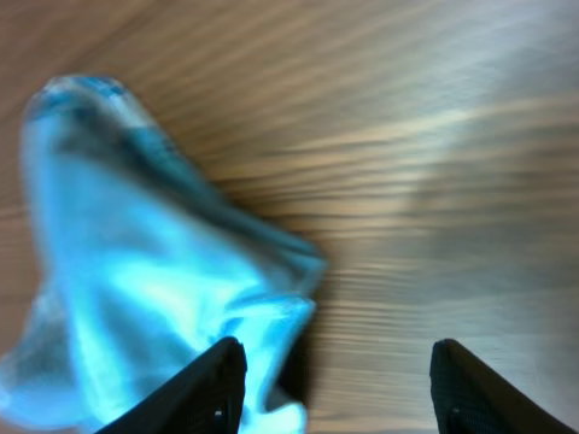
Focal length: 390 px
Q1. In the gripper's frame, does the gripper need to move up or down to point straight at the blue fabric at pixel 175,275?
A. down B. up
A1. A. down

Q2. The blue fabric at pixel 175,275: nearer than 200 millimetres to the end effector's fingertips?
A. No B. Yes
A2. B. Yes

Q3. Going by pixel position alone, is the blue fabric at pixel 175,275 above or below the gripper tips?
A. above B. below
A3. A. above

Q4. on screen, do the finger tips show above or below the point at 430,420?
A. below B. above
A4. B. above

